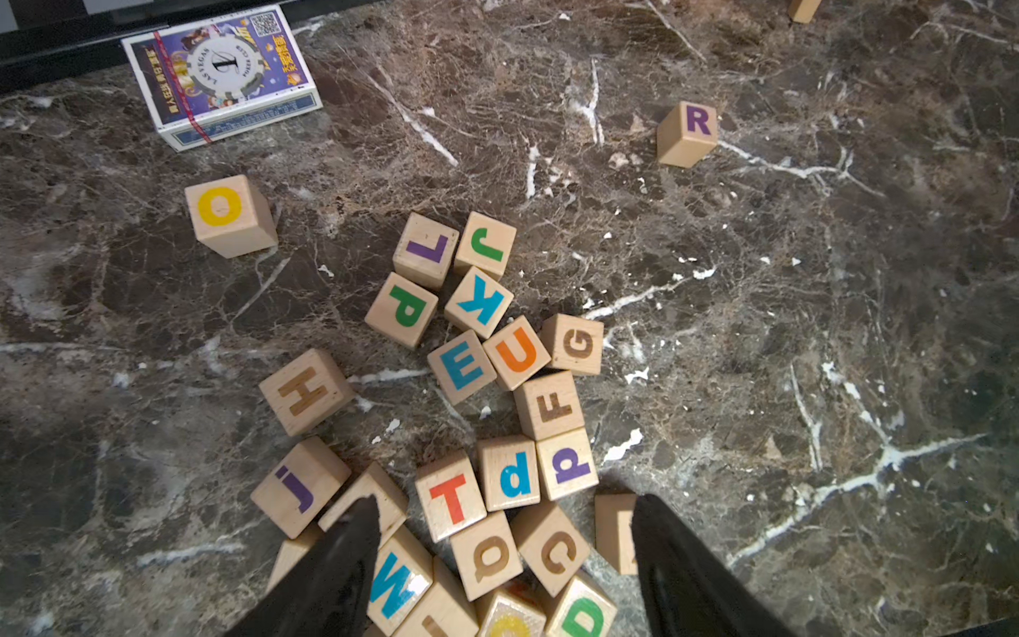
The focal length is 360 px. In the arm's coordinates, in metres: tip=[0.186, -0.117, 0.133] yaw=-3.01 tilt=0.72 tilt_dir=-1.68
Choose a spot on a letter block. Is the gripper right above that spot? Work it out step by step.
Letter block: pixel (305, 479)
Going straight down, the gripper lands at: (463, 453)
Gap right in the picture ~ -0.076 m
Gap up in the picture ~ -0.008 m
Picture right, in the arm's axes = (cos(yaw), sin(yaw)) = (cos(-3.01), sin(-3.01)) = (-0.991, -0.131)
Picture up, in the arm's axes = (-sin(yaw), cos(yaw)) = (0.131, -0.991)
Move = gap right * picture right + gap up * picture up = -0.076 * (-0.991, -0.131) + (-0.008) * (0.131, -0.991) = (0.074, 0.018) m
New position = tip + move = (0.186, -0.117) + (0.074, 0.018) = (0.260, -0.099) m
Distance to move = sqrt(0.074**2 + 0.018**2) = 0.076 m
Lined up (within 0.02 m)? 0.076 >= 0.02, so no
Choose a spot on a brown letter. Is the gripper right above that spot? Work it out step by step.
Brown letter: pixel (560, 538)
Going straight down, the gripper lands at: (463, 453)
Gap right in the picture ~ 0.050 m
Gap up in the picture ~ -0.039 m
Picture right, in the arm's axes = (cos(yaw), sin(yaw)) = (cos(-3.01), sin(-3.01)) = (-0.991, -0.131)
Picture up, in the arm's axes = (-sin(yaw), cos(yaw)) = (0.131, -0.991)
Move = gap right * picture right + gap up * picture up = 0.050 * (-0.991, -0.131) + (-0.039) * (0.131, -0.991) = (-0.055, 0.032) m
New position = tip + move = (0.186, -0.117) + (-0.055, 0.032) = (0.131, -0.085) m
Distance to move = sqrt((-0.055)**2 + 0.032**2) = 0.064 m
Lined up (within 0.02 m)? 0.064 >= 0.02, so no
